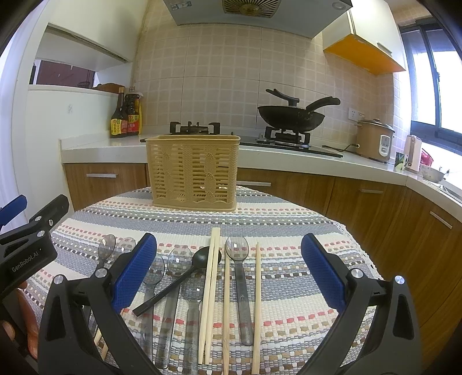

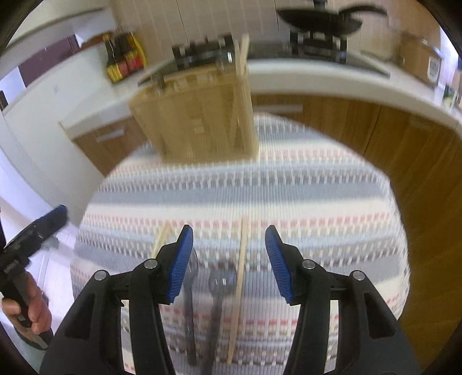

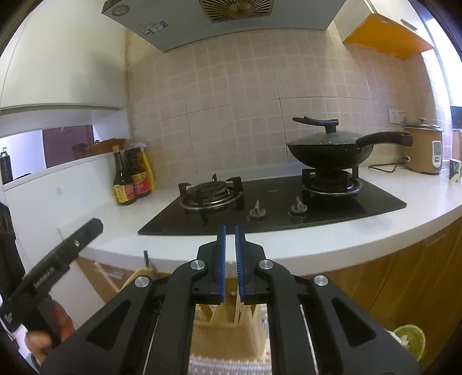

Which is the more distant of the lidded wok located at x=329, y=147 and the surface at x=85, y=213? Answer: The surface at x=85, y=213
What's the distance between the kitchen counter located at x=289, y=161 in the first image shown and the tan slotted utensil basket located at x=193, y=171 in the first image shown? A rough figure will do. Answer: 273mm
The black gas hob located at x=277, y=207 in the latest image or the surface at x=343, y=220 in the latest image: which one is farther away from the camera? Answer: The black gas hob located at x=277, y=207 in the latest image
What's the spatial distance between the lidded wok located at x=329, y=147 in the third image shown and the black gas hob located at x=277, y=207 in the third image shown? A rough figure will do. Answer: 211mm
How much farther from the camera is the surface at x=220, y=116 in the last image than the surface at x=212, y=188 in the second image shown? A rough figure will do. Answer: 513mm
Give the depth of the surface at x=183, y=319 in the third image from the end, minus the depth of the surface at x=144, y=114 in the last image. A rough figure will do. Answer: -687mm
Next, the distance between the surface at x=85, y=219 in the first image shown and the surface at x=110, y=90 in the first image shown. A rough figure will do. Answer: 805mm
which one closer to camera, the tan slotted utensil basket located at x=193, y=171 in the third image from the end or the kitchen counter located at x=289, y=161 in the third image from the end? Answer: The tan slotted utensil basket
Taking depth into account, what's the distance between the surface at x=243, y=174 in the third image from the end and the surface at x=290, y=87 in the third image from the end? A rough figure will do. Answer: 786mm
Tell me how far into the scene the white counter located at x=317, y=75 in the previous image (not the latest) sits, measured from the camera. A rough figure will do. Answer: 265mm
